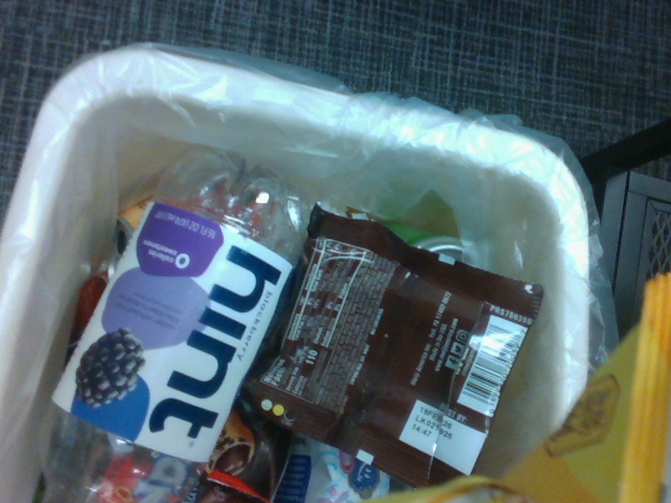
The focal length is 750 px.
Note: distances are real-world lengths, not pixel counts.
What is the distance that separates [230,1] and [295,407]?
492 millimetres

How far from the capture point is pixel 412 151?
13.12 inches

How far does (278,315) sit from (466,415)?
9.5 cm

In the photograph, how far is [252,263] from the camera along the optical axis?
1.059ft

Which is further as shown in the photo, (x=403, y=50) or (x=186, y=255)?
(x=403, y=50)

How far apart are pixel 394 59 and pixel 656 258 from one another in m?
0.310

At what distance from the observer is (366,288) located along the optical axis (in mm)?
346

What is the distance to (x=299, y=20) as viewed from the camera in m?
0.730

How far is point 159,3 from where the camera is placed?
0.707 m

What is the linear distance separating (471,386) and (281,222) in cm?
11.3

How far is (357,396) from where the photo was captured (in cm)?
34.3

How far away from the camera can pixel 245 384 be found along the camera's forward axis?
34.7 cm

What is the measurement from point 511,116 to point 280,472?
51.8 cm

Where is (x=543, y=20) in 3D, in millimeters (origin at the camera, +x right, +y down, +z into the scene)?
(217, -241, 780)

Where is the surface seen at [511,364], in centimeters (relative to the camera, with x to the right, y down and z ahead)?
(7.7, 4.9, 33.1)

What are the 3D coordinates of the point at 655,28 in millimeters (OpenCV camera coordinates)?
(344, -241, 805)

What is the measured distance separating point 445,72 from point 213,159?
1.518 ft

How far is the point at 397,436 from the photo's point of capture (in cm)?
33.8

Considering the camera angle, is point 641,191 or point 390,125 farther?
point 641,191

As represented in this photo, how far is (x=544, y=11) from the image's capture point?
78.1 cm
